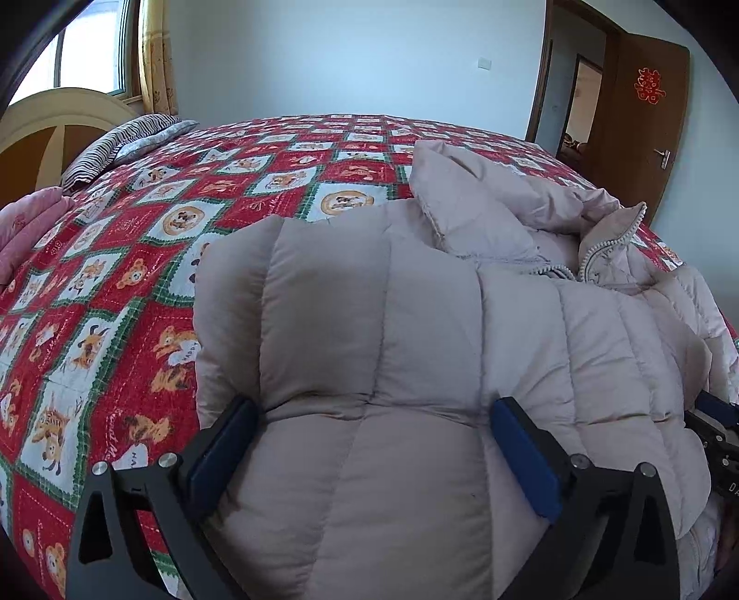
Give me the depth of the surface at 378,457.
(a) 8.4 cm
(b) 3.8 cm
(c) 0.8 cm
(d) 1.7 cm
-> a
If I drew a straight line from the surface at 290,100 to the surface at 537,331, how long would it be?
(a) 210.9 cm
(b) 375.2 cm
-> a
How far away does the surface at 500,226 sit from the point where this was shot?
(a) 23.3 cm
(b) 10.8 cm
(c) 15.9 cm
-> c
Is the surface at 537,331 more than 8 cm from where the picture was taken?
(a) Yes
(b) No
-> a
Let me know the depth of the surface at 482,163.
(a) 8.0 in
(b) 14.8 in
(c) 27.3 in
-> a
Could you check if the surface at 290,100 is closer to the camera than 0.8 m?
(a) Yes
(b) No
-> b
